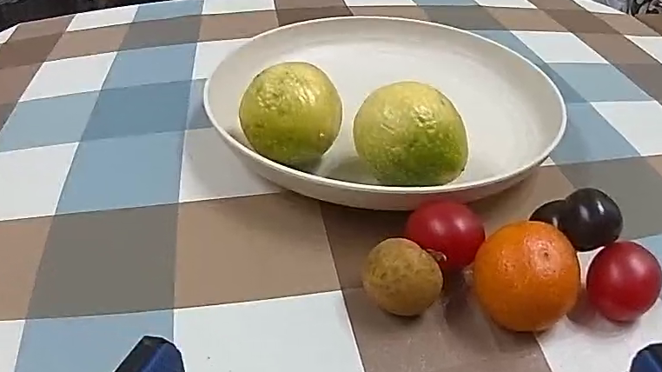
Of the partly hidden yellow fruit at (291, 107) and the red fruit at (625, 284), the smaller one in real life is the red fruit.
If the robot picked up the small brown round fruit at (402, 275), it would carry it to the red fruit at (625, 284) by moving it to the right in the frame.
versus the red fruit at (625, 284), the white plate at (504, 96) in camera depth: farther
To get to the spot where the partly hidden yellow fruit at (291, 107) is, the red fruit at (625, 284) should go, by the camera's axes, 149 millimeters to the left, 81 millimeters up and 43 millimeters forward.
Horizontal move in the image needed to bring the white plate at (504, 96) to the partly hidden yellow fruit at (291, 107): left.
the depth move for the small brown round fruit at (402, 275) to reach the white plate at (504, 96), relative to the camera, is farther
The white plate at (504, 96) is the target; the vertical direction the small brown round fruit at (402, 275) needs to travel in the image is up.
